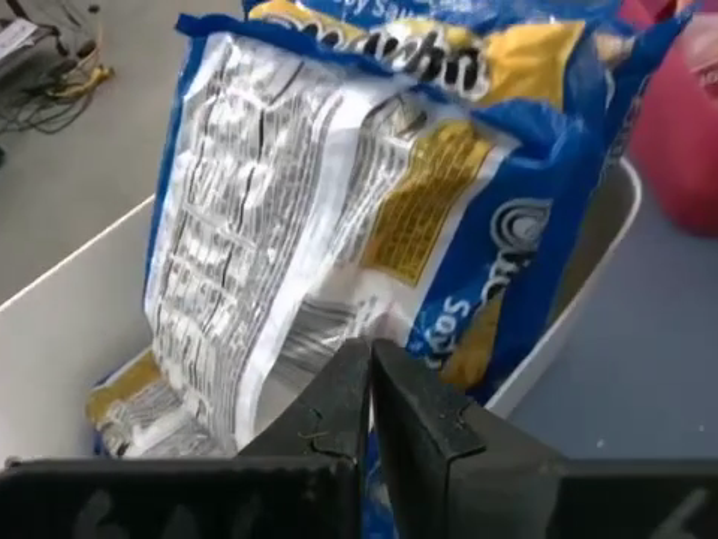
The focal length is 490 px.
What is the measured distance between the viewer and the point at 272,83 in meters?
0.113

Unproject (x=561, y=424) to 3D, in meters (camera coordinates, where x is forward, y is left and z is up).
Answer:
(0.180, -0.073, -0.056)

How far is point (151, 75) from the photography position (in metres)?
2.193

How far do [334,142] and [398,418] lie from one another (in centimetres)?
5.9

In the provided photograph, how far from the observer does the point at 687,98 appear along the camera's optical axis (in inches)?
7.76

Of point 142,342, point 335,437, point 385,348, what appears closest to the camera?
point 335,437

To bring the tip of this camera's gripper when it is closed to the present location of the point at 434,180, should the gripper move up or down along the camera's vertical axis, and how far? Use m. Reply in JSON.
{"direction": "up", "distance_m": 0.038}

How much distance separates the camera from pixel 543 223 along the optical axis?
0.109 metres

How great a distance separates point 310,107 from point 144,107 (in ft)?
7.328

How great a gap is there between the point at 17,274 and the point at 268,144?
1.803 meters

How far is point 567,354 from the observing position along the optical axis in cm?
19.6

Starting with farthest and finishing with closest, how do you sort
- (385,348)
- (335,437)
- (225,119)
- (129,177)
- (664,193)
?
(129,177) → (664,193) → (225,119) → (385,348) → (335,437)

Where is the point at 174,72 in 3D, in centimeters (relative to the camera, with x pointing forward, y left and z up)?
(217.0, 85.1, 90.4)

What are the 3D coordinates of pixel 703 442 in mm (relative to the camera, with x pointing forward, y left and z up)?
(170, -116, -58)

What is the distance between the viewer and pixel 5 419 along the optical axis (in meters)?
0.141

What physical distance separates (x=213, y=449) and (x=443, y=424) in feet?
0.357

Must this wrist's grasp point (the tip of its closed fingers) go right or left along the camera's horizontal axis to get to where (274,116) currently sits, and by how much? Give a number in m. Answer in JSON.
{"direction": "left", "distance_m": 0.022}

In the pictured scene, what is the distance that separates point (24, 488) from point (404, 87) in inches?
3.76

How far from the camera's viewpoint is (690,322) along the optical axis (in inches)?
7.69

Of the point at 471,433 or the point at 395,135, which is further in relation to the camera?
the point at 395,135

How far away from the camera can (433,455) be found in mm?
64

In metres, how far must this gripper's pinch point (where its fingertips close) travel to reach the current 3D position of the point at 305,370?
0.017

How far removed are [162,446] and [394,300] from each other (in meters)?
0.100

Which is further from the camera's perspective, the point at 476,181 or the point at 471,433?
the point at 476,181

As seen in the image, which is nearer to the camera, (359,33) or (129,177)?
(359,33)

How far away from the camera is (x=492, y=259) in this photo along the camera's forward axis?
0.108m

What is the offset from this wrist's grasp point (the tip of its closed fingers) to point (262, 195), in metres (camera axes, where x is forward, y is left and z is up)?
(0.005, 0.026, 0.038)
